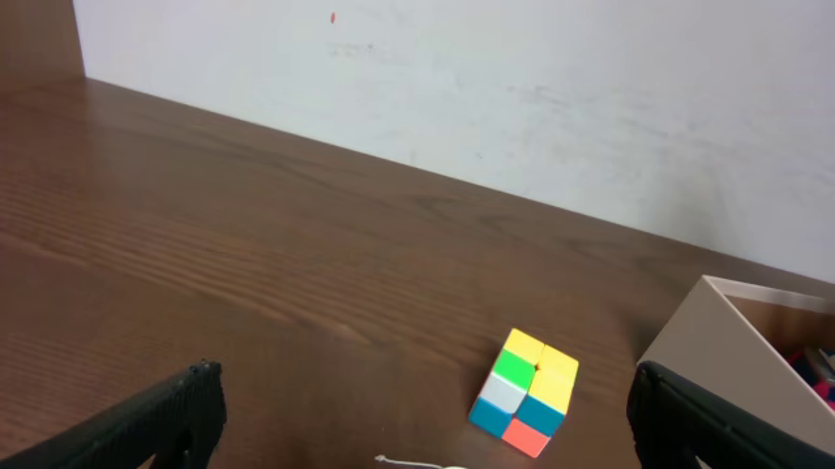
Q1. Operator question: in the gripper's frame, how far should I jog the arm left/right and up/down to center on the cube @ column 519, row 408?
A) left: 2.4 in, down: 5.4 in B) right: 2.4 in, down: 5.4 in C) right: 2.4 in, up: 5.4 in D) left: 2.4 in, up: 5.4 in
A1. B) right: 2.4 in, down: 5.4 in

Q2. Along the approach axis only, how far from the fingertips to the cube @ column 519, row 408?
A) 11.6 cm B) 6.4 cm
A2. A) 11.6 cm

